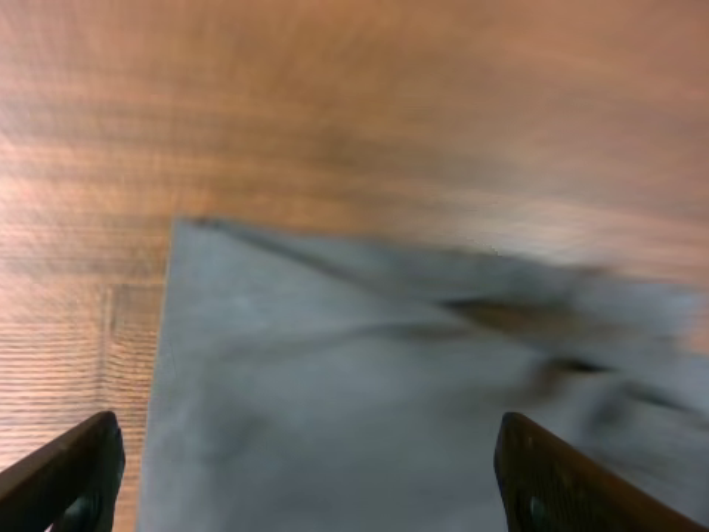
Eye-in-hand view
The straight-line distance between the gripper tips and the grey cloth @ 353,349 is 9.5 centimeters.
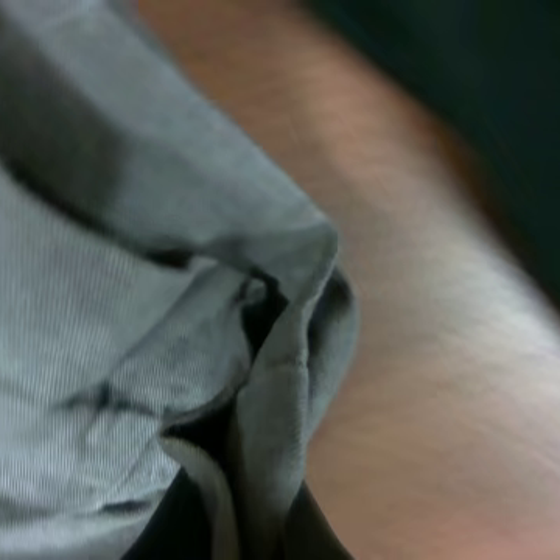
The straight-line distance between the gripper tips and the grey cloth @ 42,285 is 4.8 centimeters.
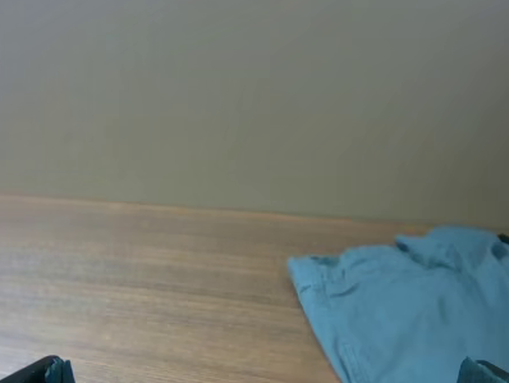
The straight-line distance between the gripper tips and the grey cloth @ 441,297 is 35.7 centimeters.
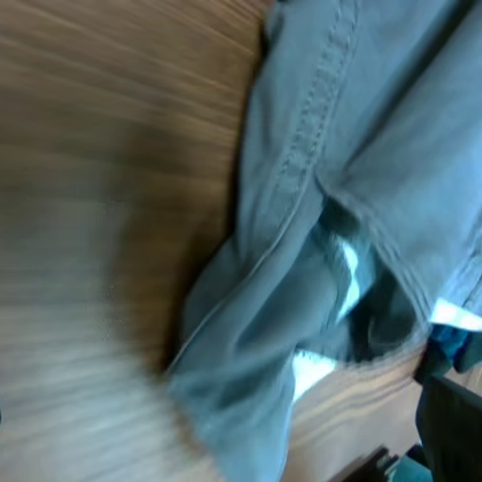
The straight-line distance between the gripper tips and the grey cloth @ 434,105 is 12.5 centimeters.
